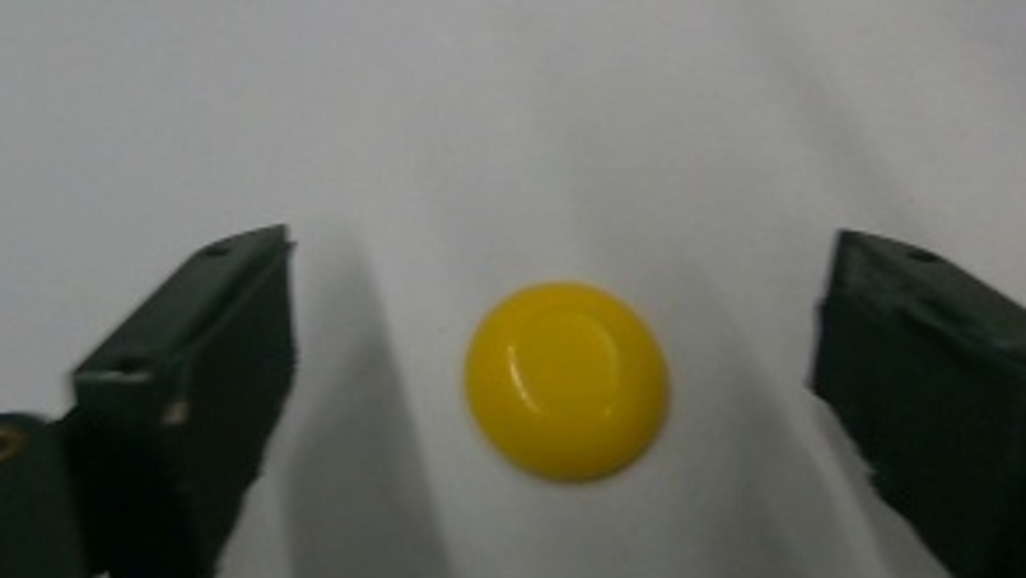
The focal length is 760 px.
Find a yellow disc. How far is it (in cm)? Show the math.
Pixel: (565, 369)
Edges: (495, 310), (639, 453)
Apparent size = sqrt((639 - 495)^2 + (453 - 310)^2) = 203 px
True size: about 2.9 cm
Distance from the camera = focal length * true size / apparent size = 760 * 2.9 / 203 = 10.9 cm
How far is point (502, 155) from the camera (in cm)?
13.2
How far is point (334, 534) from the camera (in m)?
0.103
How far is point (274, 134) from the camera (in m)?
0.135
